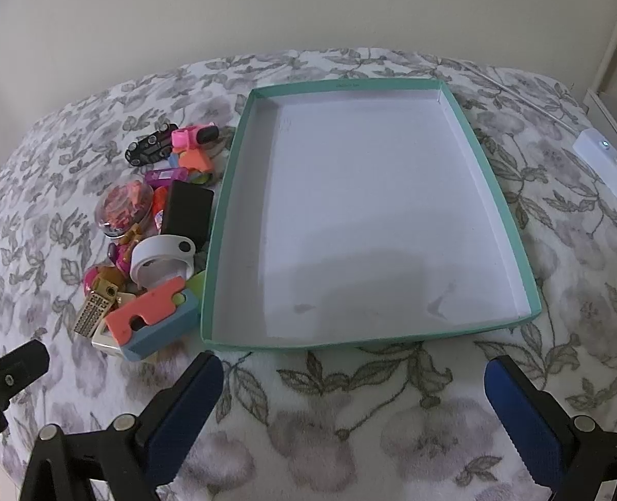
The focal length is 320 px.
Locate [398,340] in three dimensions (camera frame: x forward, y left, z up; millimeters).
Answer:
(192, -57, -58)

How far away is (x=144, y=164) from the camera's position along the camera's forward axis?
34.3 centimetres

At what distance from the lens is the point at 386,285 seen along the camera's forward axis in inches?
8.81

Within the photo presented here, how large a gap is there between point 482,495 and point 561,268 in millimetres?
197

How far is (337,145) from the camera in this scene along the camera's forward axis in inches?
12.01

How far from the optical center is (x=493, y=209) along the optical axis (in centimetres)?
23.6

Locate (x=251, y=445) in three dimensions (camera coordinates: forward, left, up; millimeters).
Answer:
(179, 42, -128)

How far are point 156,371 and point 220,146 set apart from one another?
0.24 m

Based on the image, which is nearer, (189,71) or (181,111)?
(181,111)

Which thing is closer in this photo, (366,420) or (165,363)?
(366,420)

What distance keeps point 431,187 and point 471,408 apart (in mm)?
188

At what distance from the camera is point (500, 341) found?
19.0 centimetres

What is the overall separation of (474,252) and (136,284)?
0.907ft

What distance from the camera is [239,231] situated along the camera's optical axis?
266mm

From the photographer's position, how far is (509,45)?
1.211 feet

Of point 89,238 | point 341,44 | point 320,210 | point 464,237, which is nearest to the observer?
point 464,237

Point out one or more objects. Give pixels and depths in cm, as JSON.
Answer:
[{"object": "power strip", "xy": [608, 164], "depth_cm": 23.7}, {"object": "teal-rimmed white tray", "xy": [511, 232], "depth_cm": 20.8}, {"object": "black box", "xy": [187, 210], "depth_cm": 24.8}, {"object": "pink-and-blue block", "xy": [148, 323], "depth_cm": 19.2}]

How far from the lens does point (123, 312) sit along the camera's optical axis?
192 mm
